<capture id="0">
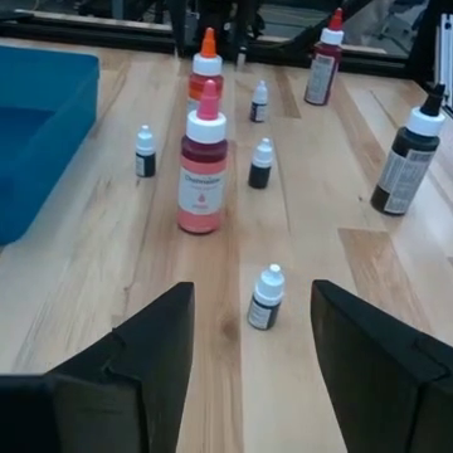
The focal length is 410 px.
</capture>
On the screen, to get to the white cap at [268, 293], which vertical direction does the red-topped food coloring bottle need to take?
down

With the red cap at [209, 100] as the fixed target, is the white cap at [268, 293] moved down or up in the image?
up

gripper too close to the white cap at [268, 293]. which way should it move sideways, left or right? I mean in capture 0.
left

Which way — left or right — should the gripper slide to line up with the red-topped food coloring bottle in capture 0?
left

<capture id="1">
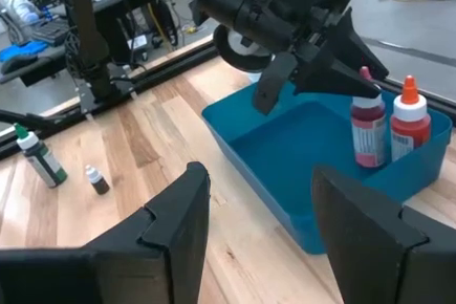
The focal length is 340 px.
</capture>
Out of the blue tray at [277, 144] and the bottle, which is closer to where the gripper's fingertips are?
the bottle

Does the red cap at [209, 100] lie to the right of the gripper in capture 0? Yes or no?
no

